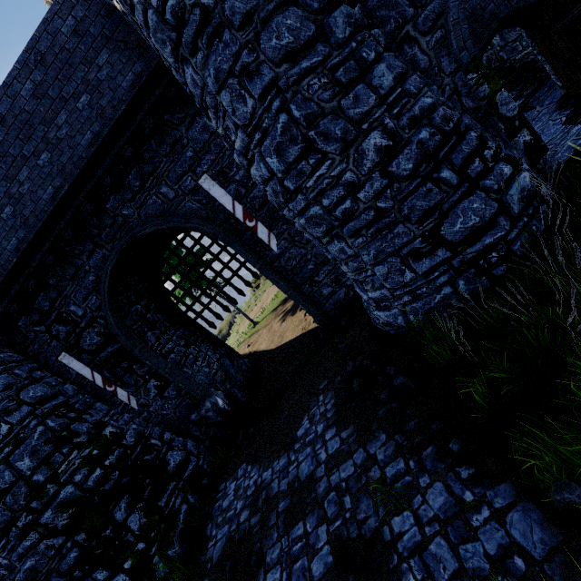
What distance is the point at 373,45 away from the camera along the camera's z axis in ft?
15.7

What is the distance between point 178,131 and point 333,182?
5.86m

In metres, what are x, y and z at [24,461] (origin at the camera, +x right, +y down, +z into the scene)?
(-6.10, 3.92, 6.65)

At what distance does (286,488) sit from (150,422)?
274 inches

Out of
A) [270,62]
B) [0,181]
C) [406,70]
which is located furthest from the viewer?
[0,181]

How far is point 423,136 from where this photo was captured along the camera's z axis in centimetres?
473

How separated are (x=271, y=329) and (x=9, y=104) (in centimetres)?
1286

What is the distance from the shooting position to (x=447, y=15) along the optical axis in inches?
205

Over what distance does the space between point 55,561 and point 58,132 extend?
1055 cm

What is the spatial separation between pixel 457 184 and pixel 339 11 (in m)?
3.33

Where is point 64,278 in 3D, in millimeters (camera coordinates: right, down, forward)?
(-7110, -386, 9156)

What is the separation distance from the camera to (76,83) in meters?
7.46

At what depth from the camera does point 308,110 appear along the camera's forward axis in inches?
179

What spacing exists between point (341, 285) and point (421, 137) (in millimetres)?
5624

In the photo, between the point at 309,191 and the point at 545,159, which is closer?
the point at 309,191

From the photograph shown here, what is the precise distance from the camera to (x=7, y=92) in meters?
7.41

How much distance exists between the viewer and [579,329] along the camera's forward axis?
3.37m

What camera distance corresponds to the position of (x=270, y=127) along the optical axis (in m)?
4.88

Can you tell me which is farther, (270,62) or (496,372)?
(270,62)

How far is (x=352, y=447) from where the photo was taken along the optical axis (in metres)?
5.31

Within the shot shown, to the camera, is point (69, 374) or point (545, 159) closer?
point (545, 159)

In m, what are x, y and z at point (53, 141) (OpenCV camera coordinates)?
(-6.34, -3.99, 7.76)

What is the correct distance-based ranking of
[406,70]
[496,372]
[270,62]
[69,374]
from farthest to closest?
[69,374]
[406,70]
[270,62]
[496,372]
